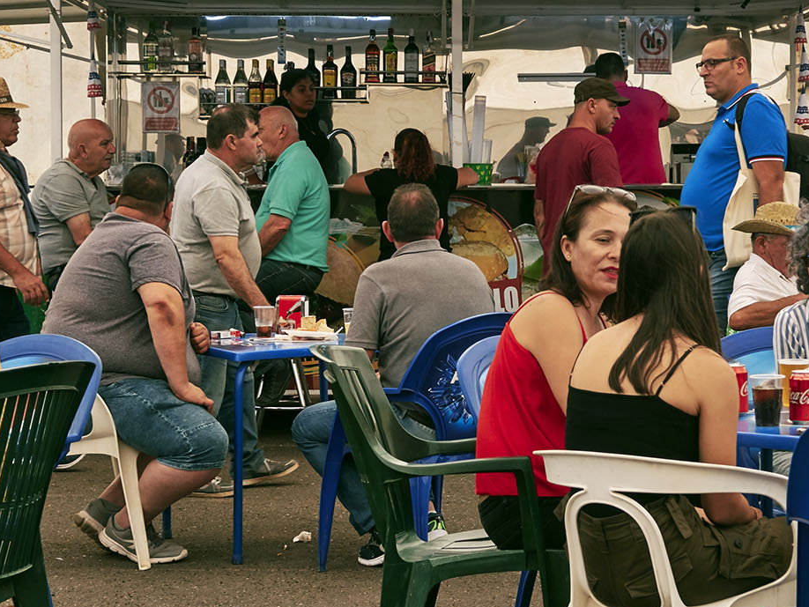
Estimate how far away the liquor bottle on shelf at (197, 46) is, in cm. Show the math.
Endpoints: (198, 24), (198, 74)
Actual size ≈ 33.5 cm
Apparent size = 74 - 24 = 50 px
Focal length ≈ 1500 px
Distance = focal length * actual size / apparent size = 1500 * 33.5 / 50 = 1005.0 cm
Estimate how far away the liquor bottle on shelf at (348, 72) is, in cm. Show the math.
Endpoints: (350, 45), (348, 100)
Actual size ≈ 36.9 cm
Apparent size = sqrt((350 - 348)^2 + (100 - 45)^2) = 55 px
Distance = focal length * actual size / apparent size = 1500 * 36.9 / 55 = 1006.4 cm
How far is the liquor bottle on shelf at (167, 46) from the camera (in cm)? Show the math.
Endpoints: (166, 20), (163, 73)
Actual size ≈ 35.8 cm
Apparent size = sqrt((166 - 163)^2 + (73 - 20)^2) = 53 px
Distance = focal length * actual size / apparent size = 1500 * 35.8 / 53 = 1013.2 cm
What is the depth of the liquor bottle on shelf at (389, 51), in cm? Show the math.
Endpoints: (390, 27), (390, 83)
Actual size ≈ 38.0 cm
Apparent size = 83 - 27 = 56 px
Distance = focal length * actual size / apparent size = 1500 * 38.0 / 56 = 1017.9 cm
